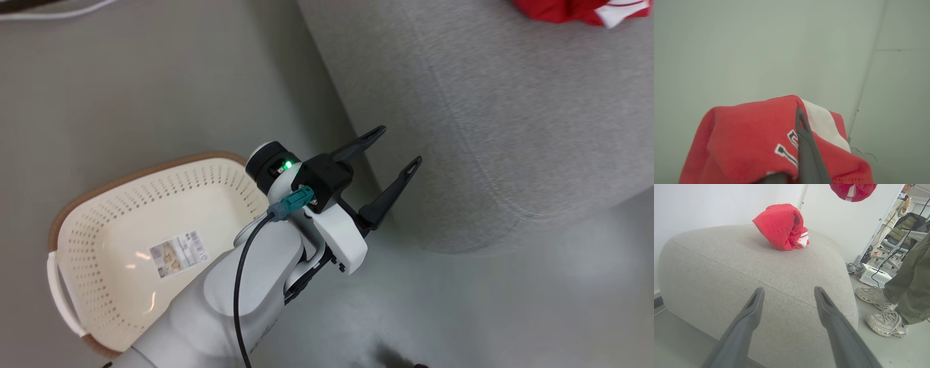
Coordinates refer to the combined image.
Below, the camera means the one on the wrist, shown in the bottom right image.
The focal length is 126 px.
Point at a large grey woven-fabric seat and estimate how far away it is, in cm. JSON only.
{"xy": [755, 265], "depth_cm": 28.6}
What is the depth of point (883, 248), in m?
2.27
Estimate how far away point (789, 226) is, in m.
0.32
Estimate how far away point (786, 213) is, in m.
0.31
